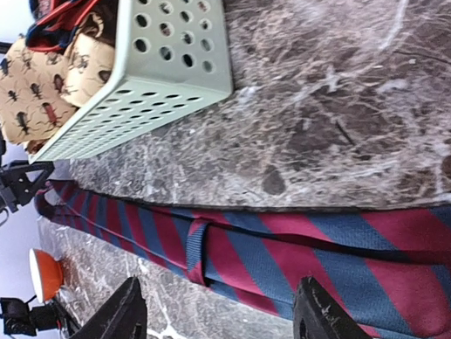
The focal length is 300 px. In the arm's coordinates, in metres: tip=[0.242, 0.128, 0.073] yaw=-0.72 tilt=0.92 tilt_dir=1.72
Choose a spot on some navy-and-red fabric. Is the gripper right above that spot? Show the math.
Navy-and-red fabric: at (417, 275)
Going straight down, the gripper lands at: (305, 255)
Error right in the picture ≈ 0.054 m
Error up in the picture ≈ -0.003 m
Picture right, in the arm's axes = (cos(yaw), sin(yaw)) = (cos(-0.72), sin(-0.72)) = (0.752, -0.659)
Picture up, in the arm's axes = (-sin(yaw), cos(yaw)) = (0.659, 0.752)
Move = error right * picture right + error up * picture up = 0.054 * (0.752, -0.659) + (-0.003) * (0.659, 0.752) = (0.039, -0.038) m
New position = tip + move = (0.242, 0.128) + (0.039, -0.038) = (0.281, 0.090) m
Distance to move = sqrt(0.039^2 + (-0.038)^2) = 0.054 m
Lined up (within 0.02 m)? 0.054 >= 0.02, so no
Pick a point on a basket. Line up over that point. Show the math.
Basket: at (171, 72)
Going straight down, the gripper lands at: (305, 255)
Error right in the picture ≈ -0.051 m
Error up in the picture ≈ 0.091 m
Picture right, in the arm's axes = (cos(yaw), sin(yaw)) = (cos(-0.72), sin(-0.72)) = (0.752, -0.659)
Picture up, in the arm's axes = (-sin(yaw), cos(yaw)) = (0.659, 0.752)
Move = error right * picture right + error up * picture up = -0.051 * (0.752, -0.659) + 0.091 * (0.659, 0.752) = (0.022, 0.102) m
New position = tip + move = (0.242, 0.128) + (0.022, 0.102) = (0.264, 0.230) m
Distance to move = sqrt(0.022^2 + 0.102^2) = 0.104 m
Lined up already (within 0.02 m)? 0.104 >= 0.02, so no
